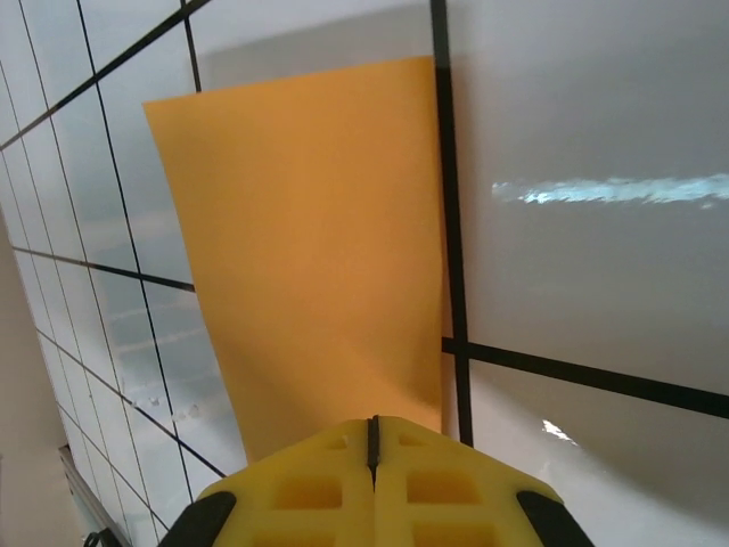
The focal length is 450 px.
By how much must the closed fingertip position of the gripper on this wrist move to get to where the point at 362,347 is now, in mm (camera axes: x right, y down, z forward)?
(-2, -15, 32)

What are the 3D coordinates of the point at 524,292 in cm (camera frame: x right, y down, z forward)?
(3.2, 0.3, 9.0)

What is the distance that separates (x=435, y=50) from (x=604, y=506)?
0.319 feet

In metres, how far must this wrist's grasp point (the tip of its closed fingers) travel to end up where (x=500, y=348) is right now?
0.03

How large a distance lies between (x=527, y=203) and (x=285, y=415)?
11.7 centimetres

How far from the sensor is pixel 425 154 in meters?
0.10

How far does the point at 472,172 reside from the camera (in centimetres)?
9.1

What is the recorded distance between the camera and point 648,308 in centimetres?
7.5

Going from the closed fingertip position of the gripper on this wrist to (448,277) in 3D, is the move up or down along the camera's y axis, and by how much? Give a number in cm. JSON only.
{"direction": "up", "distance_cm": 3.5}

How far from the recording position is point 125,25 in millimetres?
183

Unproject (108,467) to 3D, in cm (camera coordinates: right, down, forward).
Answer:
(-25.3, 18.7, 44.1)

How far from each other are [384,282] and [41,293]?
48.8 centimetres

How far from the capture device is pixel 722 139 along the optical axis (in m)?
0.06

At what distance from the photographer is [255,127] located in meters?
0.13

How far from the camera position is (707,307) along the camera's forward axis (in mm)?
69

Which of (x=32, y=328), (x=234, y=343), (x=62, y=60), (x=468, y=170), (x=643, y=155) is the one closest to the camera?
(x=643, y=155)

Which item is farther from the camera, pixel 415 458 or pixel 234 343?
pixel 234 343

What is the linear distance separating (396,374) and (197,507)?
0.218 ft

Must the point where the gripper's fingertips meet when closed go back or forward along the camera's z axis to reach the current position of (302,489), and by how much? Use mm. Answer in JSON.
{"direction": "back", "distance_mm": 22}

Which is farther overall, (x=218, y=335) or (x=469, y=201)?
(x=218, y=335)

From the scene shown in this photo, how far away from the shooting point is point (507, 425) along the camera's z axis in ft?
0.33

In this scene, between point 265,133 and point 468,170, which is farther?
point 265,133

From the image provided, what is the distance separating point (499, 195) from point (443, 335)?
0.04 meters

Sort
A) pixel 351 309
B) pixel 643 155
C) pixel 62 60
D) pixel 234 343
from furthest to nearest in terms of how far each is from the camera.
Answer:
pixel 62 60, pixel 234 343, pixel 351 309, pixel 643 155

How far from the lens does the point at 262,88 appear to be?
0.12m

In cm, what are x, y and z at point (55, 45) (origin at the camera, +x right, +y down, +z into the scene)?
(-17.2, -13.0, 24.9)

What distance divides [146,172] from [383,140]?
14.5cm
